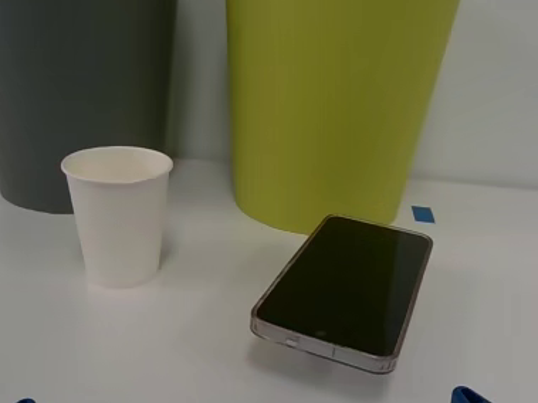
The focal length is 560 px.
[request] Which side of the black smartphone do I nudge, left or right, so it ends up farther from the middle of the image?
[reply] left
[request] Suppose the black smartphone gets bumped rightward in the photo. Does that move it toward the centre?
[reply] no
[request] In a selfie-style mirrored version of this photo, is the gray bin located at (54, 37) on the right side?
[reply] yes
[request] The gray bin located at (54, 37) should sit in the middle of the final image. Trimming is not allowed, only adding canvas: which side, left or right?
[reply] left
